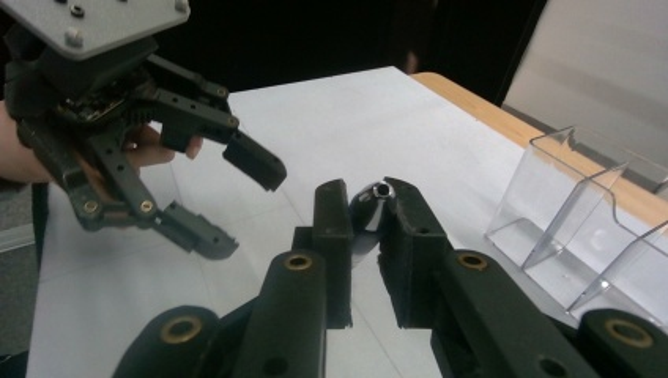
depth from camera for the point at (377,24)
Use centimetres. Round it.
Approximately 132 centimetres.

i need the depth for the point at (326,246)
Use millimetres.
Approximately 76 millimetres.

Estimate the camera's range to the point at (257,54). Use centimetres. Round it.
Approximately 104 centimetres.

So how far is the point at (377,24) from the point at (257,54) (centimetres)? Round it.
Approximately 54 centimetres.

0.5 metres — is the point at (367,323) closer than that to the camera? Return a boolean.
True

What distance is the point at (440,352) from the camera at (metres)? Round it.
Approximately 0.07 metres.

